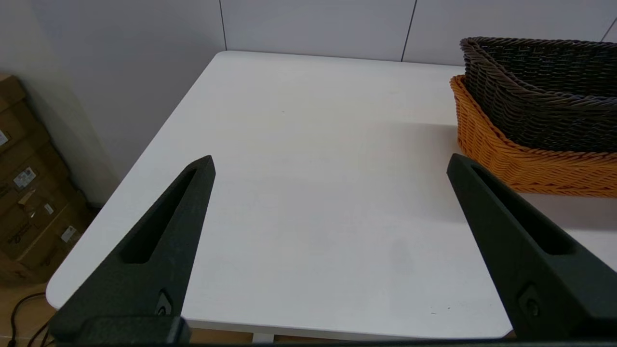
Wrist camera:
Which lies at the greater depth: the spot at x=442, y=263 or the spot at x=274, y=92?
The spot at x=274, y=92.
Let me know the depth of the spot at x=93, y=15. (in centimeters)
63 centimeters.
distance from camera to the spot at x=140, y=78? (in centimeters)
72 centimeters.
Find the difference in distance from the camera, the spot at x=249, y=76 versus the spot at x=186, y=300. (in centimeters)
32 centimeters.
Say whether the spot at x=108, y=138 is located less than 40 centimeters from the camera that shot this. Return a boolean.
False
Give an estimate of the distance between the spot at x=108, y=138 and the spot at x=249, y=76. (in centimeters)
51 centimeters.
